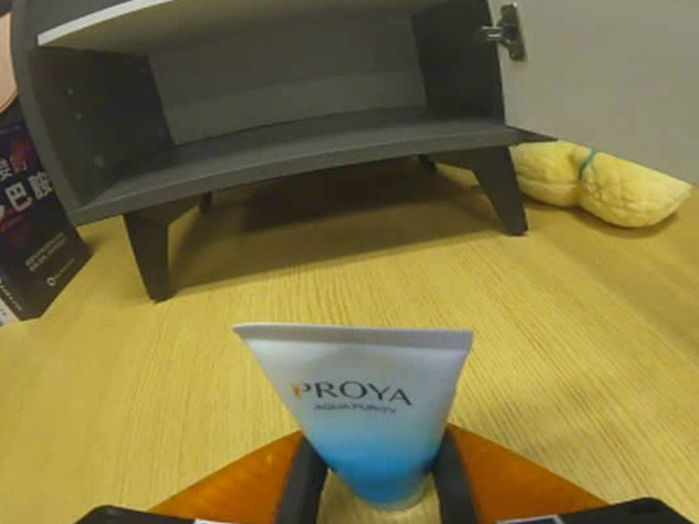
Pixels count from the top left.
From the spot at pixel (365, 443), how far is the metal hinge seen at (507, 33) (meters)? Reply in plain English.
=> It's about 0.352 meters.
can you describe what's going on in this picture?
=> a gripper with orange parts is holding a white and blue tube over a light wood surface. behind it is a dark cabinet on angled legs with its door swung open and nothing visible inside. there's a dark box on the left and something pale yellow tied with a green band on the right.
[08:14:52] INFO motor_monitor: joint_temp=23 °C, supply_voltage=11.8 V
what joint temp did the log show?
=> the log shows a joint temp of 23 °C.
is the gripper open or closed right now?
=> it's closed around an item.
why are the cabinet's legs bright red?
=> they aren't, they're black.
